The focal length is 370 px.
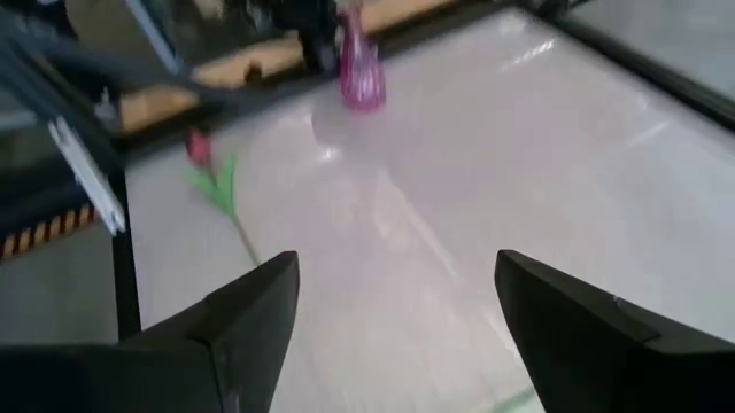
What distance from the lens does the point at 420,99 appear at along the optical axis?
55.9 centimetres

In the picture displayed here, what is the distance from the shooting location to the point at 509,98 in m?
0.53

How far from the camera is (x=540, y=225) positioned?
0.41m

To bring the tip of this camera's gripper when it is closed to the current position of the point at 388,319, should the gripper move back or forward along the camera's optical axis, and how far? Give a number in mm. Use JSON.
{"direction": "forward", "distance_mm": 266}

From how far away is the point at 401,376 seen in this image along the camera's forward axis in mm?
342

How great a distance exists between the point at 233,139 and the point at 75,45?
0.21 meters

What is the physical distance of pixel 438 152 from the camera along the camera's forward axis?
0.49 m

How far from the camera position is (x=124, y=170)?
0.57 meters

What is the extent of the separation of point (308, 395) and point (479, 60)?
0.53 meters

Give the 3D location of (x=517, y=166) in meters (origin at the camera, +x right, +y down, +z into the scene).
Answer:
(0.188, -0.045, 0.461)

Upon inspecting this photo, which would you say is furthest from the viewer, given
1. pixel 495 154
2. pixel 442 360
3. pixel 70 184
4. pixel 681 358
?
pixel 70 184

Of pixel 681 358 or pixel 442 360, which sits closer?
pixel 681 358

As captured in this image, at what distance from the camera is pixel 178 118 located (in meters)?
0.60

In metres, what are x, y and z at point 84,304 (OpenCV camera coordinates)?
(-1.121, 0.404, 1.462)

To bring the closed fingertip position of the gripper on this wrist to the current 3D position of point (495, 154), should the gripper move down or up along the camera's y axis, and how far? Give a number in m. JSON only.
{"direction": "up", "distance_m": 0.082}

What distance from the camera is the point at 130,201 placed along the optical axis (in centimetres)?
53.0

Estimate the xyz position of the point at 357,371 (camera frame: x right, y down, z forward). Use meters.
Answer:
(-0.008, 0.160, 0.351)

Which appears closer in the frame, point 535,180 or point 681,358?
point 681,358

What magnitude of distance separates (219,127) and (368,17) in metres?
0.35

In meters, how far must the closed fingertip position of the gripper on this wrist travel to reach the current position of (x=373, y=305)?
0.29

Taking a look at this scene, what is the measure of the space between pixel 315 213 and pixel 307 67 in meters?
0.28

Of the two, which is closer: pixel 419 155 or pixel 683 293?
pixel 683 293

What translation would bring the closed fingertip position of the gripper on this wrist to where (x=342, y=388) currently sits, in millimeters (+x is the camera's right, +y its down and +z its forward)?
(-32, 154, 235)

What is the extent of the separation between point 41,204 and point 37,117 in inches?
5.61

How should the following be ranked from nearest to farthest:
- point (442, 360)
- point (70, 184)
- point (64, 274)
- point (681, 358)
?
point (681, 358) → point (442, 360) → point (70, 184) → point (64, 274)

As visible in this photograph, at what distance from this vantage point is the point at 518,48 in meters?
0.59

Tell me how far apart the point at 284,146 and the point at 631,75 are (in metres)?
0.51
